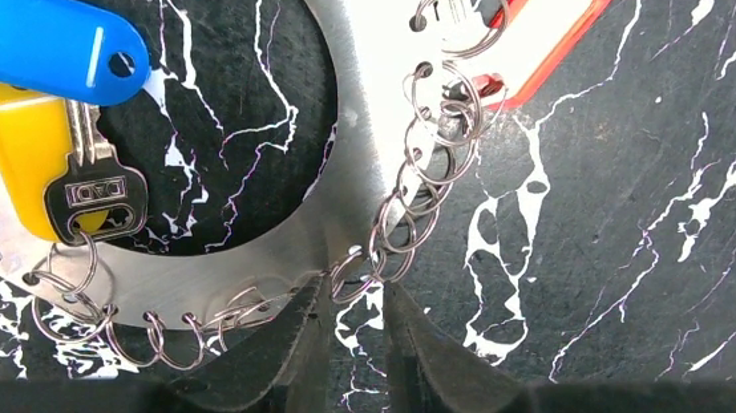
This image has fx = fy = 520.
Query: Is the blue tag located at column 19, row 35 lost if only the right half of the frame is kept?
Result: yes
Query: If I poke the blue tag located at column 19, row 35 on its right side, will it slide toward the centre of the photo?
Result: no
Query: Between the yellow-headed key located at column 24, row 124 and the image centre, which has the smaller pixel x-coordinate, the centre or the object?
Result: the object
